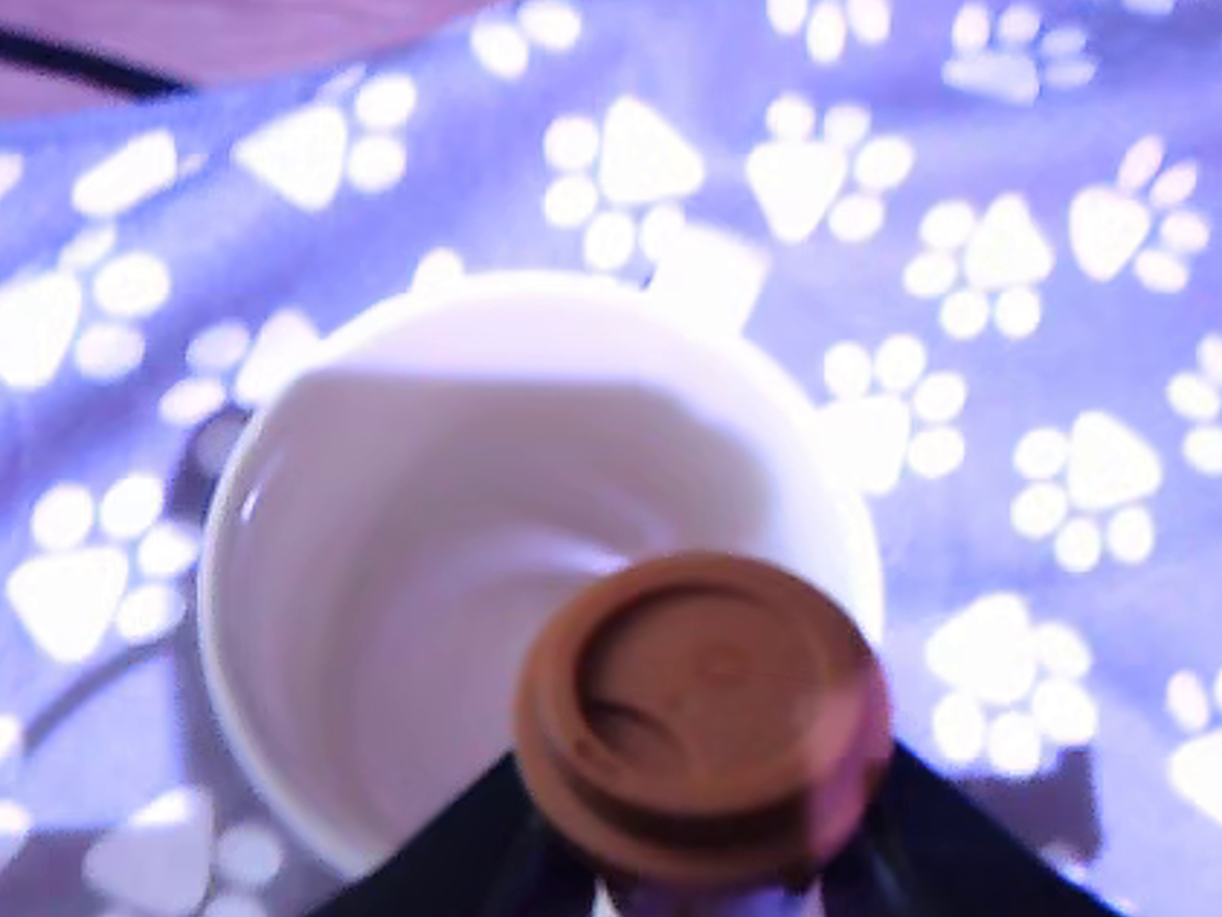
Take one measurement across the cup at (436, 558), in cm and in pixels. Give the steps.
Real size ≈ 8.0 cm
Opposite edges: (204, 663), (799, 395)
Apparent size = sqrt((799 - 204)^2 + (663 - 395)^2) = 653 px
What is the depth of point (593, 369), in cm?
18.5
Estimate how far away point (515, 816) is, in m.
0.100
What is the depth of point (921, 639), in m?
0.243
